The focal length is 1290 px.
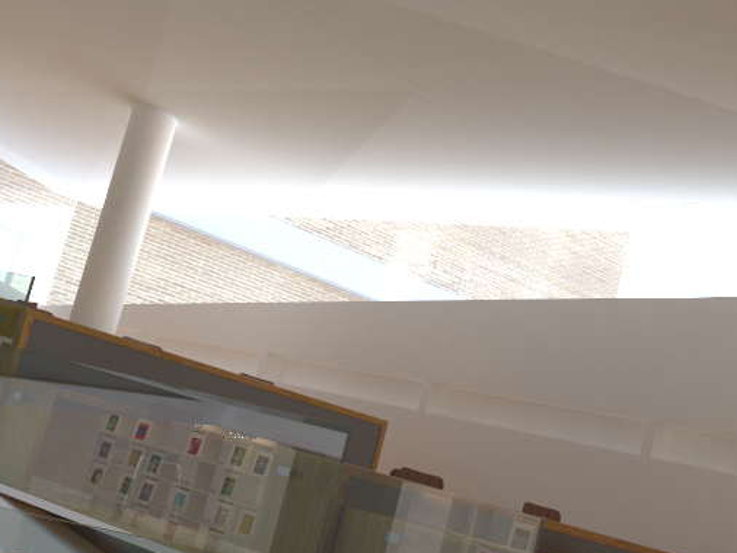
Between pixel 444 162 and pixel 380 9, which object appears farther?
pixel 444 162

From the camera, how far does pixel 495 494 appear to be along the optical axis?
9.92 metres

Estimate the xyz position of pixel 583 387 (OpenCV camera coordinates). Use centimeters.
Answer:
(158, 82, 963)

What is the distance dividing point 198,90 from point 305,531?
5718 millimetres

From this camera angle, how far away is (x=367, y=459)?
977 cm

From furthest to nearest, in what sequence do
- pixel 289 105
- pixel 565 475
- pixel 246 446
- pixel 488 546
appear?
pixel 289 105, pixel 565 475, pixel 246 446, pixel 488 546

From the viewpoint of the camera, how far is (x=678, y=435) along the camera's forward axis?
922cm

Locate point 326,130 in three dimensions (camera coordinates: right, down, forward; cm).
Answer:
(-34, -119, 1046)

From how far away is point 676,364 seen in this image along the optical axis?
913 cm

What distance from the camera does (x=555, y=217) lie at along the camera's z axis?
1045 cm

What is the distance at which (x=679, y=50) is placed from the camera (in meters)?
6.92

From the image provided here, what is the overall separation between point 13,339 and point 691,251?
4.83 metres

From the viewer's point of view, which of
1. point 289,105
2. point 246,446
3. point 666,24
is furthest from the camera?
point 289,105

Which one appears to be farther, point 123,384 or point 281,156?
point 281,156

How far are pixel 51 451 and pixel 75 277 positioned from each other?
8.65 meters

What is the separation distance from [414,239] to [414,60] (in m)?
3.34

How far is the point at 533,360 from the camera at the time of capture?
32.9 feet

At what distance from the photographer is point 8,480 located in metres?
7.33

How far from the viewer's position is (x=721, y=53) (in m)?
6.77

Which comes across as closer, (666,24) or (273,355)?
(666,24)

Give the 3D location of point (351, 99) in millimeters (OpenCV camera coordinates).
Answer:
(-125, -1314, 9550)

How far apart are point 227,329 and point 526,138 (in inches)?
186

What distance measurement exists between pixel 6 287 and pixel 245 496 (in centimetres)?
267
